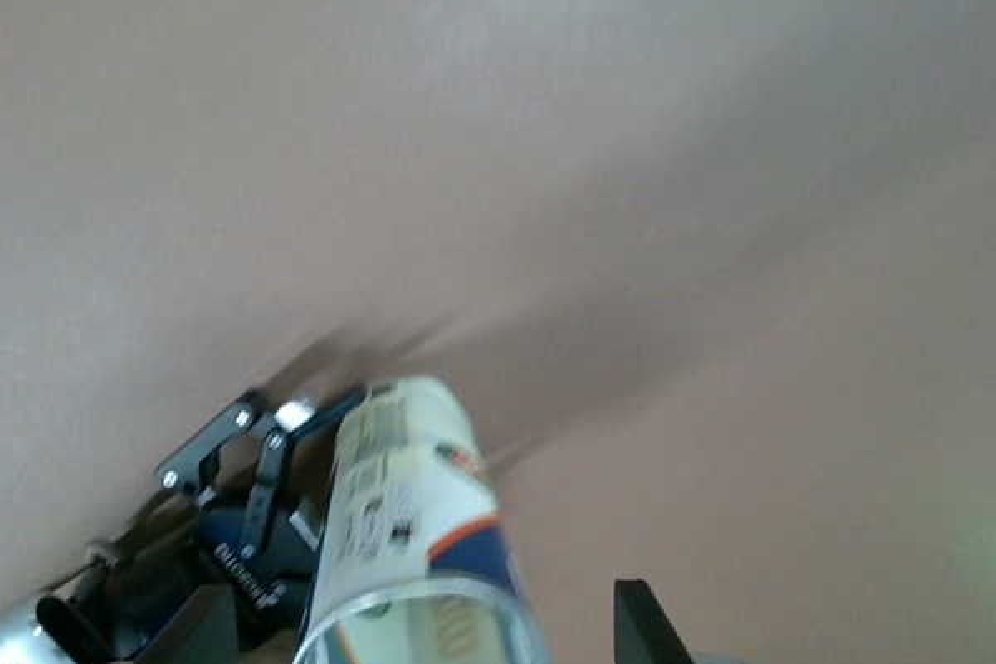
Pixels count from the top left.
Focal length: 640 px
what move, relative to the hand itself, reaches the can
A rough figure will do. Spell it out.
Zero centimetres to the left; five centimetres down; five centimetres forward.
